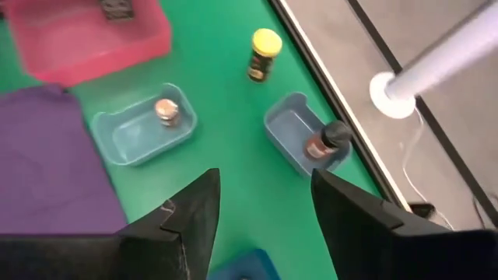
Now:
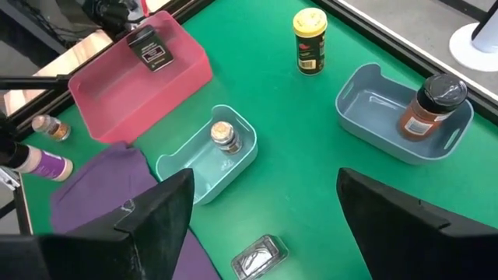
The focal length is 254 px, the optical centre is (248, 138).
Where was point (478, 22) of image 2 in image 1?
[393, 74]
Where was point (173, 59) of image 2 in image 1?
[133, 17]
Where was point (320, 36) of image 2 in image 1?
[271, 58]
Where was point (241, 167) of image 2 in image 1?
[175, 143]
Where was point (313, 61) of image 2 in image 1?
[260, 72]
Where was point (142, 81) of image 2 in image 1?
[95, 27]
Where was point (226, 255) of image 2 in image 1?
[141, 213]
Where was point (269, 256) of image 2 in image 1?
hidden
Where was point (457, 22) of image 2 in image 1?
[380, 65]
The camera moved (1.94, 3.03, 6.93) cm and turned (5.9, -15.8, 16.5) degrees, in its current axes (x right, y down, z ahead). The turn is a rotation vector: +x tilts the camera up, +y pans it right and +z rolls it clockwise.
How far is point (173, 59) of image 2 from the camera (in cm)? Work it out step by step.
Match in image 1: (133, 17)
Lens distortion: small
Without the rotation = (133, 17) rotated by (-5.9, 15.8, -16.5) degrees = (190, 80)
Parallax in y = 80 - 59 = 21 px
Pixels from centre = 80 - 138 = -58 px
Depth = (focal length · move down - pixels from centre · move ahead) / parallax = (254 · 3.03 - (-58) · 6.93) / 21 = (769.62 - (-401.94)) / 21 = 1171.56 / 21 = 55.8 cm
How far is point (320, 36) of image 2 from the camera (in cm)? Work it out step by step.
Match in image 1: (271, 58)
Lens distortion: small
Without the rotation = (271, 58) rotated by (-5.9, 15.8, -16.5) degrees = (321, 69)
Parallax in y = 69 - 36 = 33 px
Pixels from centre = 69 - 138 = -69 px
Depth = (focal length · move down - pixels from centre · move ahead) / parallax = (254 · 3.03 - (-69) · 6.93) / 33 = (769.62 - (-478.17)) / 33 = 1247.79 / 33 = 37.8 cm
